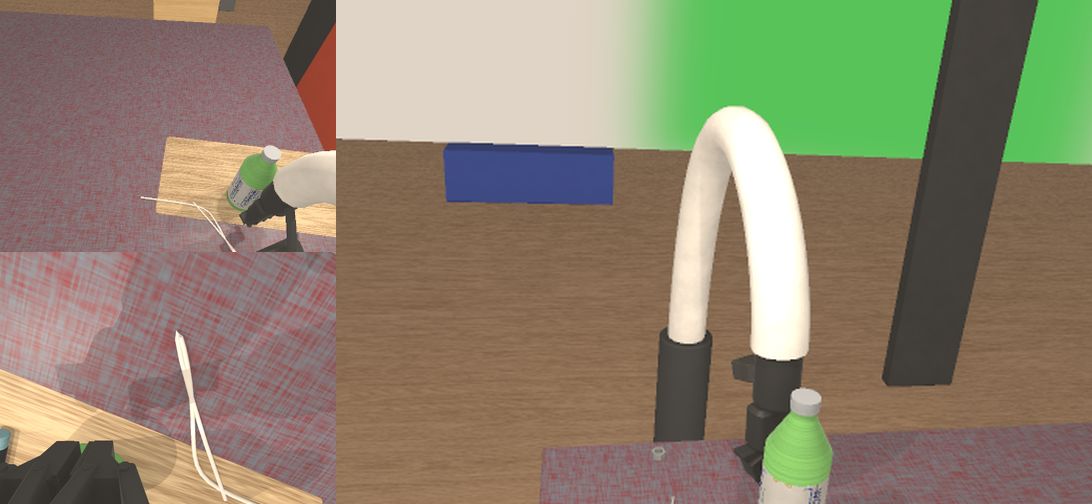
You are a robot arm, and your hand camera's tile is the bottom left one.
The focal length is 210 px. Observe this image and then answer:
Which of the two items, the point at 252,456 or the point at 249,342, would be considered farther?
the point at 252,456

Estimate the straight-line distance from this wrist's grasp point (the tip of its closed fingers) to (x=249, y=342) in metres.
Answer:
0.12

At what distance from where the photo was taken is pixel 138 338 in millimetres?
133

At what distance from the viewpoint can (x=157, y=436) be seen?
6.31 inches

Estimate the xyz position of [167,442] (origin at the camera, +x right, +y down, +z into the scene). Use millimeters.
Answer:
(-1, 51, 162)

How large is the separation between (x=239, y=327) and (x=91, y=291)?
0.09 m

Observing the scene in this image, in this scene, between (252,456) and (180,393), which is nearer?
(180,393)

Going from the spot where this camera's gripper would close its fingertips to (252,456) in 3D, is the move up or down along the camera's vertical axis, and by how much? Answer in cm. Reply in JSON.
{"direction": "down", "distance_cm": 2.3}

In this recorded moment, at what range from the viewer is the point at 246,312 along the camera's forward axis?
0.423 ft

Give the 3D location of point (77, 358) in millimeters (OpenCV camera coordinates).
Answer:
(-60, -13, 137)

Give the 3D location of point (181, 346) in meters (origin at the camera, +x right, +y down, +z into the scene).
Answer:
(0.009, -0.020, 0.132)

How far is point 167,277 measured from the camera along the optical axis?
12.1 cm

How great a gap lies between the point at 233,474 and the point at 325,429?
0.08 metres

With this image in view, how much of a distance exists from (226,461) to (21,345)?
172mm

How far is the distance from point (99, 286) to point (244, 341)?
9.6 centimetres

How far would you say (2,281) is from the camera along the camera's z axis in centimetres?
12.0

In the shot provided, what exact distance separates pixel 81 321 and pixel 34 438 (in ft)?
0.33

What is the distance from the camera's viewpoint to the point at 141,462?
16.9 cm

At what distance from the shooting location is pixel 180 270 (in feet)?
0.39

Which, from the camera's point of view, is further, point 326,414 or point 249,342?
point 326,414

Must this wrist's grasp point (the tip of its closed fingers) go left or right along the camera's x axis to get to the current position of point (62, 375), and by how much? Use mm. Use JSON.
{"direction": "left", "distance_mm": 30}

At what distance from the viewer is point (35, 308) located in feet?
0.41

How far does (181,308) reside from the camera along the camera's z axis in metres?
0.13

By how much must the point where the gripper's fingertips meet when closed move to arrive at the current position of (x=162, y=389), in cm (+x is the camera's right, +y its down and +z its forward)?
(3.8, -3.4, 3.9)

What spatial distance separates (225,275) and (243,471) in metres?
0.15
